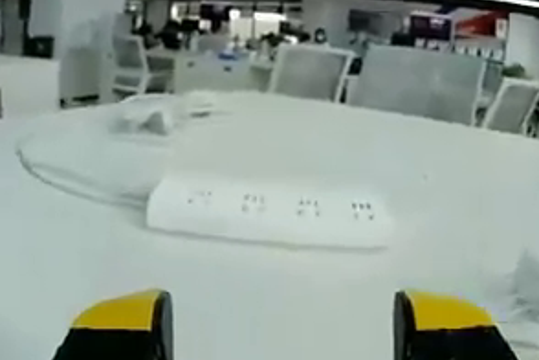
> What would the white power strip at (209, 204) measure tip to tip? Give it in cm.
20.0 cm or so.
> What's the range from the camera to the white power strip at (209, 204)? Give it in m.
Around 0.307 m.
